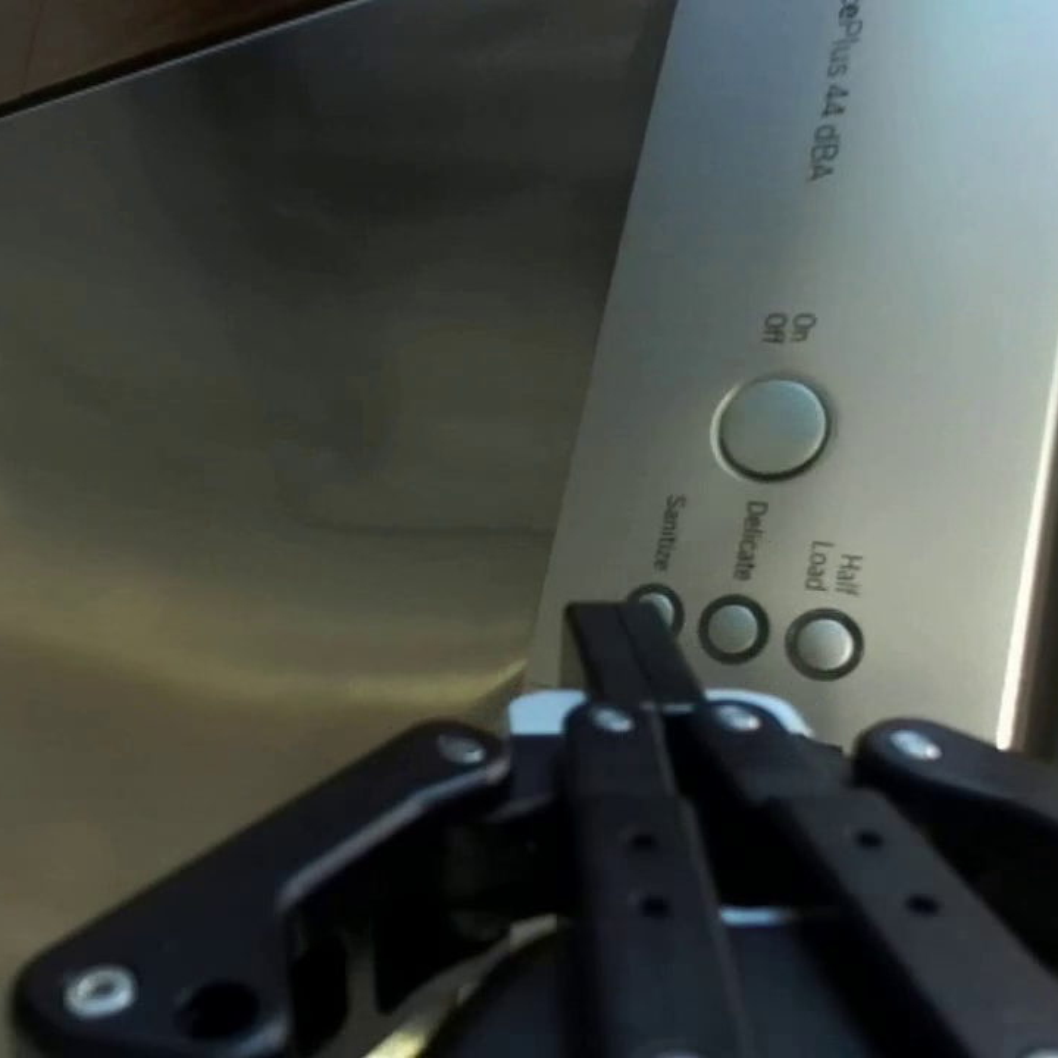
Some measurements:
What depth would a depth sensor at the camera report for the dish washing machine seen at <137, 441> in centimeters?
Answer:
The camera depth at the dish washing machine seen at <137, 441> is 37.6 cm.
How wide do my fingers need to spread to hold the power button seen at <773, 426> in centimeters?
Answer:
The power button seen at <773, 426> measures 2.2 cm across.
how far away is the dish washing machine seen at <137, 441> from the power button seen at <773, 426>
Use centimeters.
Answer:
The dish washing machine seen at <137, 441> lies at a distance from the power button seen at <773, 426> of about 23.3 cm.
